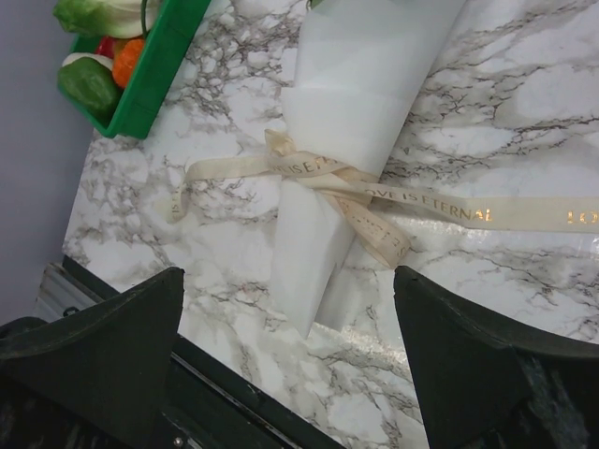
I'd like the distance from the camera to pixel <113, 77>. 533 millimeters.
Pixel <111, 184> is how far from the camera? 620 millimeters.
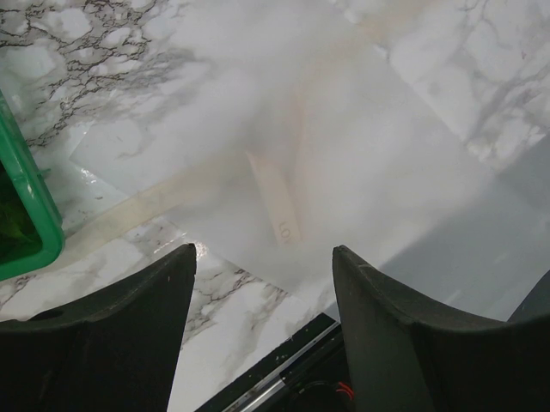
I'd like the distance from the camera to pixel <509, 262>. 447 millimeters.
Pixel <460, 100> is how far from the camera? 377 millimeters.
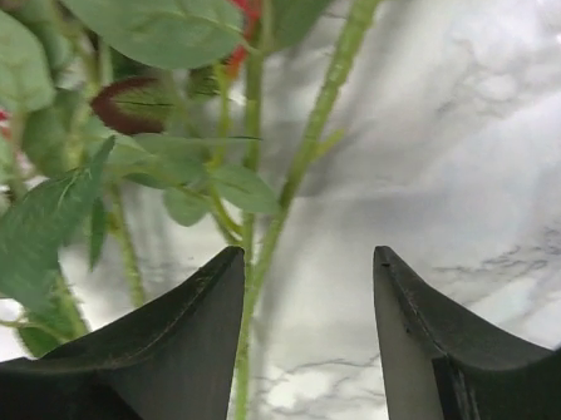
I'd like the distance from the camera to pixel <320, 270>. 188 millimeters.
Pixel <275, 122> is how far from the camera? 180 millimeters.
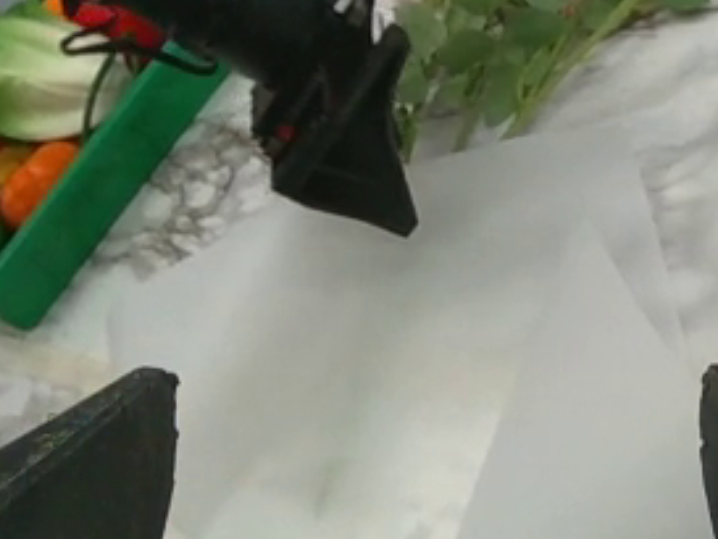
I'd like the distance from the camera to pixel <685, 243>. 539 millimeters.
Pixel <114, 437> is how far from the camera? 127 millimeters.
